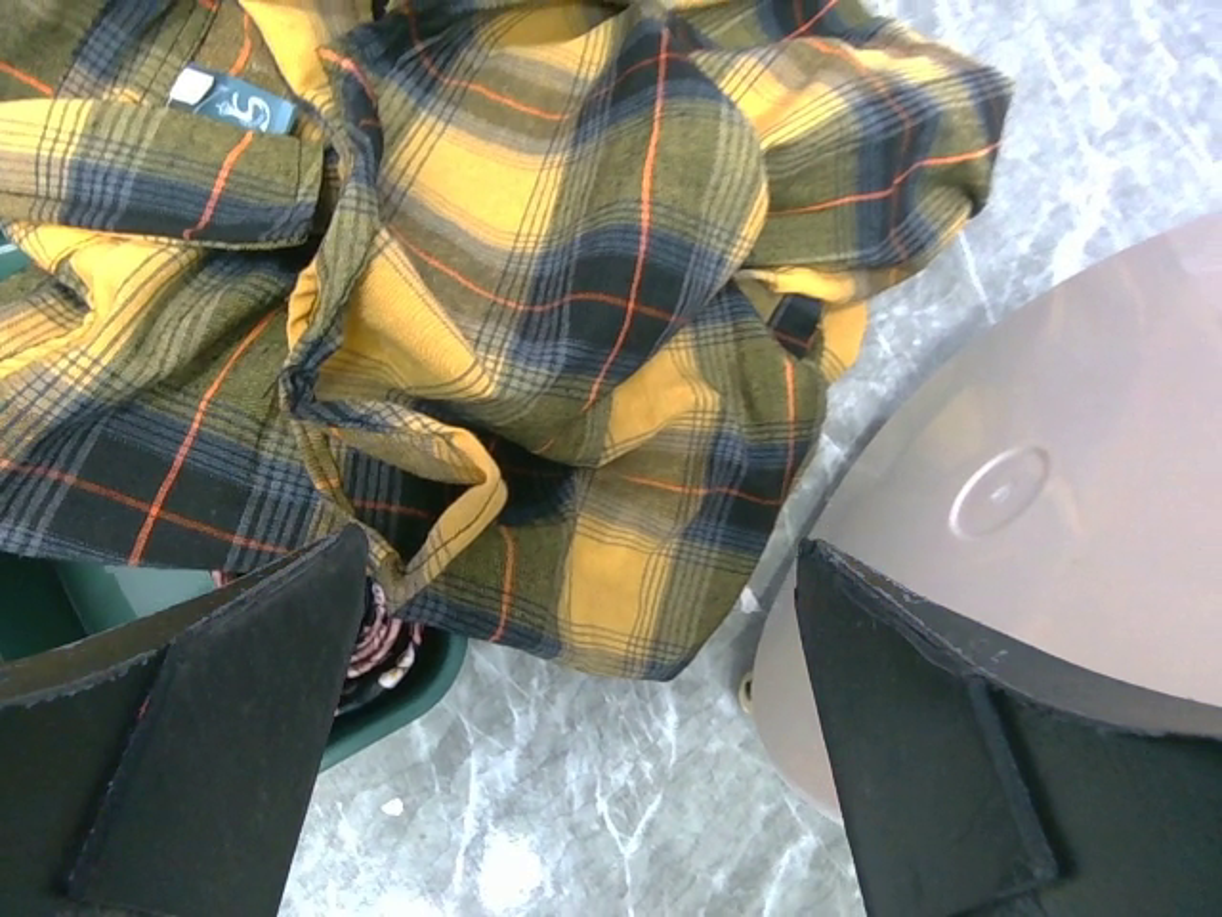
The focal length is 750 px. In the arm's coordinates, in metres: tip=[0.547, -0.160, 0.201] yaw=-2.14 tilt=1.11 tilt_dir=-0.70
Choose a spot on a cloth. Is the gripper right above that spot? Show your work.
Cloth: at (571, 287)
Where the gripper would land: (513, 579)
Gap right in the image ≈ 0.010 m
Gap up in the image ≈ 0.087 m
Image right, in the arm's axes = (cos(yaw), sin(yaw)) = (cos(-2.14), sin(-2.14)) = (-0.539, -0.842)
Image up, in the arm's axes = (-sin(yaw), cos(yaw)) = (0.842, -0.539)
Move = gap right × image right + gap up × image up = 0.010 × (-0.539, -0.842) + 0.087 × (0.842, -0.539) = (0.068, -0.055) m
Goal = tip + move = (0.547, -0.160) + (0.068, -0.055) = (0.615, -0.215) m
Length of the move = √(0.068² + (-0.055)²) = 0.087 m
Lined up (within 0.02 m)? 0.087 ≥ 0.02, so no
